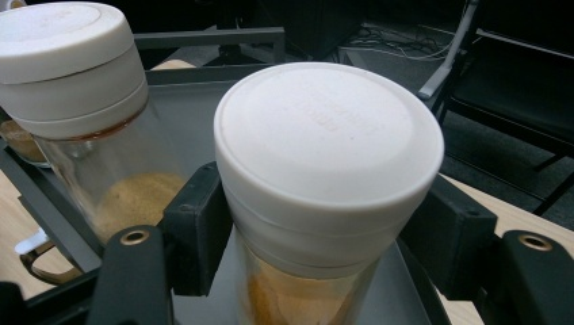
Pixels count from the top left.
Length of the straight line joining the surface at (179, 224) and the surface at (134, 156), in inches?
About 3.5 inches.
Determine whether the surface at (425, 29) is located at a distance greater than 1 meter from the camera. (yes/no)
Yes.
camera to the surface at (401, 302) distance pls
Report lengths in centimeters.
About 16.7 centimeters.
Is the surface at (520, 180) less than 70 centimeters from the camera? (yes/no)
No.
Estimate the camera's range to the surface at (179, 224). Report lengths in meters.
About 0.068 meters.
